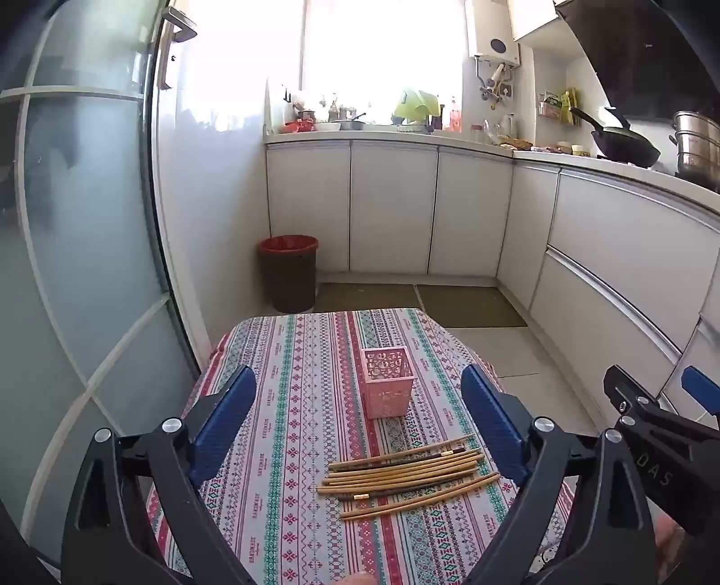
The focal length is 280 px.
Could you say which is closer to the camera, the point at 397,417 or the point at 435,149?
the point at 397,417

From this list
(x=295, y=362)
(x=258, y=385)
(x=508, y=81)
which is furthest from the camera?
(x=508, y=81)

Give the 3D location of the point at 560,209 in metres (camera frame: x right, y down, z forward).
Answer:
(0.755, -0.323, 0.814)

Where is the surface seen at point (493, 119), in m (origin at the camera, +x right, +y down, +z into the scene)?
(0.893, -1.171, 1.425)

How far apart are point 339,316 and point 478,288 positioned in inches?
40.36

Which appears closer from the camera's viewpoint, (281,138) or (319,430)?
(319,430)

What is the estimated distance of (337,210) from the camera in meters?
1.264

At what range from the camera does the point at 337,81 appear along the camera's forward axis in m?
1.444

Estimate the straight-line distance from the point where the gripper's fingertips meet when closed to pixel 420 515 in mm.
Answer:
310

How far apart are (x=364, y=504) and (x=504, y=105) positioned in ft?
6.969

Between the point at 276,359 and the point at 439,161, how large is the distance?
1.090 meters

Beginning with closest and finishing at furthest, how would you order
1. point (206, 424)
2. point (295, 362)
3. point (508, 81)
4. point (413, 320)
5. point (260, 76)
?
point (206, 424)
point (295, 362)
point (413, 320)
point (260, 76)
point (508, 81)

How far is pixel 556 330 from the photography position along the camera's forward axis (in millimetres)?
863

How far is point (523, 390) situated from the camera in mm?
790

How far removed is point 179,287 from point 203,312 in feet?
0.939

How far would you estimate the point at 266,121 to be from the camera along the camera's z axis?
104.7 centimetres

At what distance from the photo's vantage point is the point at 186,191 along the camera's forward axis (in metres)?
0.568

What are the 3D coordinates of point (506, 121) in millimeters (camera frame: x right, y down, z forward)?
(940, -1108, 1340)

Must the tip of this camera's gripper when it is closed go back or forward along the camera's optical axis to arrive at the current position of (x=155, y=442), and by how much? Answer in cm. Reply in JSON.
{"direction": "back", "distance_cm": 7.3}

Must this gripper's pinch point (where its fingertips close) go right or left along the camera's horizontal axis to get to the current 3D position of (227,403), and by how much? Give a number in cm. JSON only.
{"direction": "left", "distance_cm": 4.9}

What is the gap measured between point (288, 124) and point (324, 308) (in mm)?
959

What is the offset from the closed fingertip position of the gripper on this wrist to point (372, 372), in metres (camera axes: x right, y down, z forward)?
(0.021, 0.101, 0.338)

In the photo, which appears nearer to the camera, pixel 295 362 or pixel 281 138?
pixel 295 362

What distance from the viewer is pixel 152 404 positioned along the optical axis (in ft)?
1.177

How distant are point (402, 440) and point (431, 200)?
43.53 inches

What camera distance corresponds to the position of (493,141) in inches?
52.43

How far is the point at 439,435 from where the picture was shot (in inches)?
15.78
